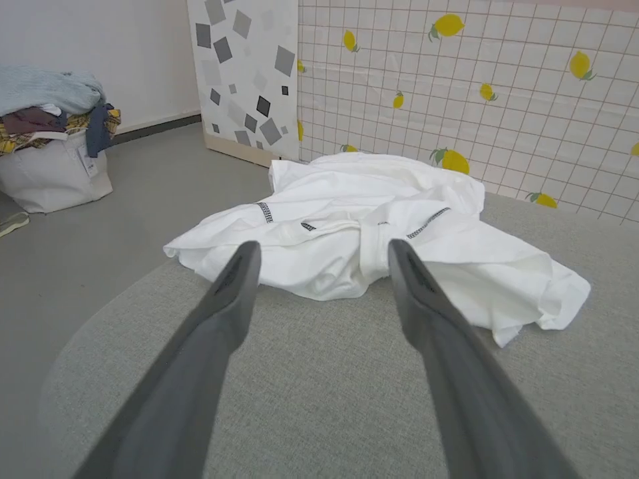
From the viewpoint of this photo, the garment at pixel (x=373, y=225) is 28.7cm away.
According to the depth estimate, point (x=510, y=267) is 24.0cm from the camera.
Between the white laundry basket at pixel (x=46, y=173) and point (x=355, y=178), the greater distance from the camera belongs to the white laundry basket at pixel (x=46, y=173).
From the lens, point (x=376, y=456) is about 19.4cm away.
